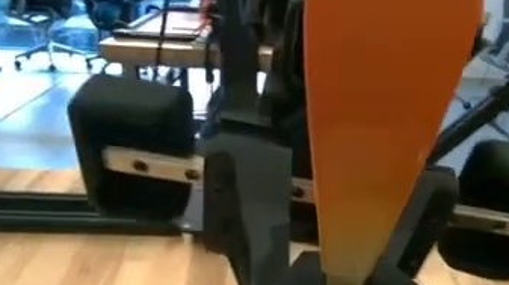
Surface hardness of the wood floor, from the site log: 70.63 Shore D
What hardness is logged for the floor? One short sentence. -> The floor's logged hardness is 70.63 Shore D.
Distance, please: fingertips to the point at pixel (x=391, y=83). Roughly is fine. -> 0.05 meters
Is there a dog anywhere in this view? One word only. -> No
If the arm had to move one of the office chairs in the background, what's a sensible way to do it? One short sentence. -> Push it slowly and steadily from low down so it rolls on its base without tipping.
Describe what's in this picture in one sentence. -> A blurry close-up of black padded equipment with metal strips and a tapered orange panel, on a light wood floor with office chairs and a table behind it.
